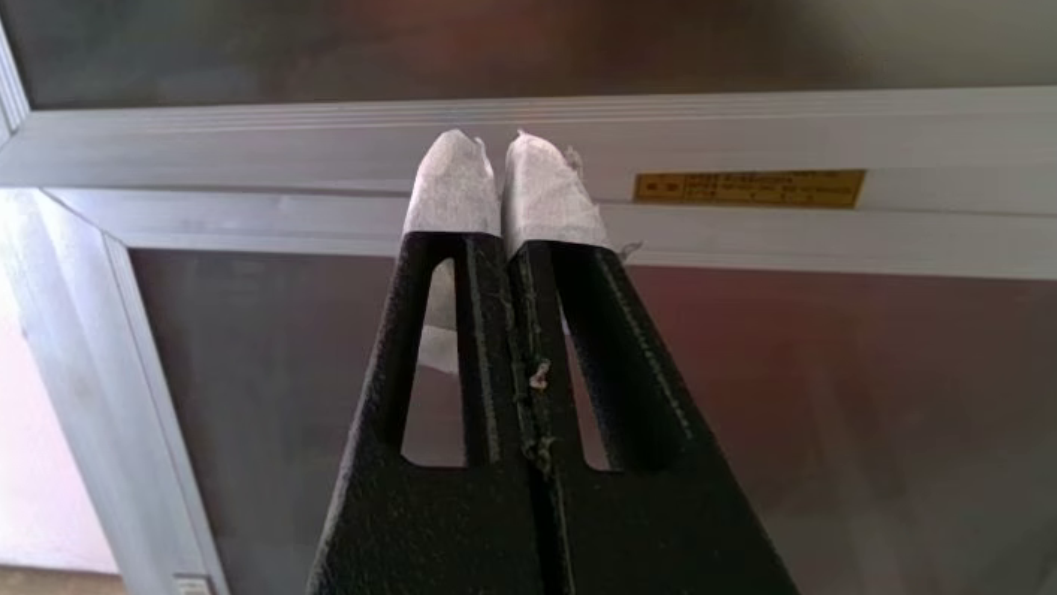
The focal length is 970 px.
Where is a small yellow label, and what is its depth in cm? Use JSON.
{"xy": [749, 187], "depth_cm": 37.7}
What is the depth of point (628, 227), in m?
0.397
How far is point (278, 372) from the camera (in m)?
0.480
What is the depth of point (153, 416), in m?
0.511
